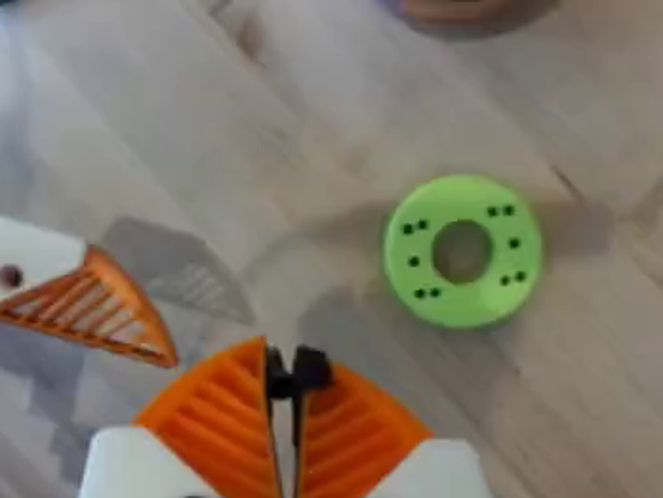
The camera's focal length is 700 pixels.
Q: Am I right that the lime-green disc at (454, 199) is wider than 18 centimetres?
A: No
